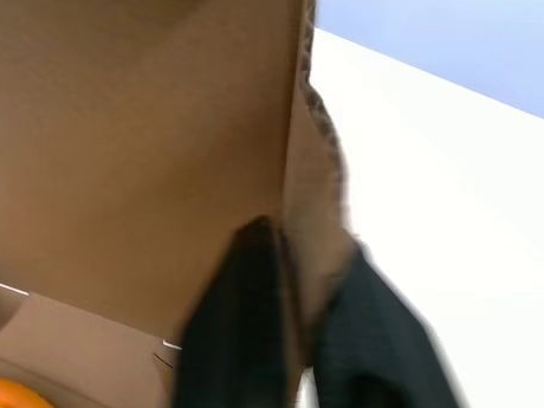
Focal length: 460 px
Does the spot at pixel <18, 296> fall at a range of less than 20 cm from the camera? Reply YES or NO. NO
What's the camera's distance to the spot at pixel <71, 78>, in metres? 0.114 m
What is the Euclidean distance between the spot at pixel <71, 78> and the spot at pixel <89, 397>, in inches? 6.8 in
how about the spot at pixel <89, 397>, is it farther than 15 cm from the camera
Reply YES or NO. YES
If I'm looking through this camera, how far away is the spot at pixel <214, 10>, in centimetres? 8.9 cm
